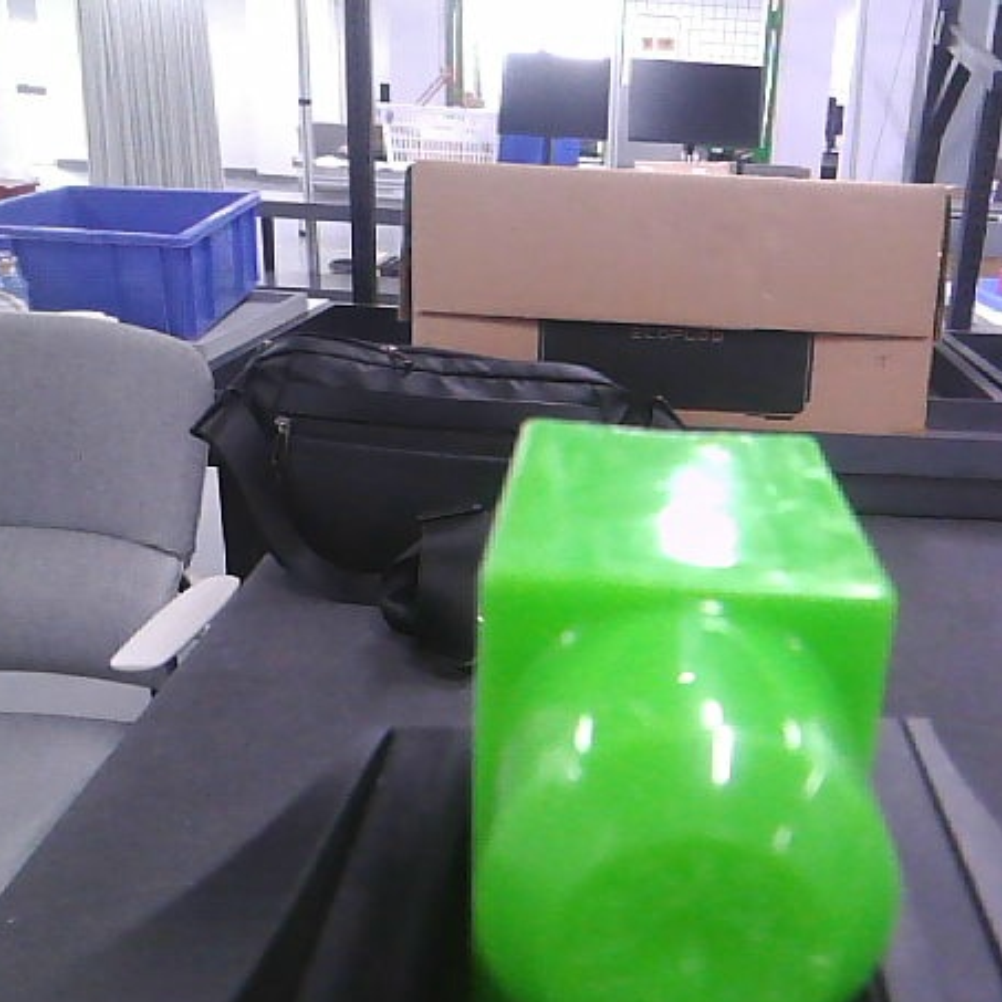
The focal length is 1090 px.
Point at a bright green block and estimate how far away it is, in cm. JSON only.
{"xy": [689, 868], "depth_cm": 6.9}
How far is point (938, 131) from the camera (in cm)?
184.4
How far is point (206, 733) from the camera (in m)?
0.618
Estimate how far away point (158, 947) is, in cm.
7.3
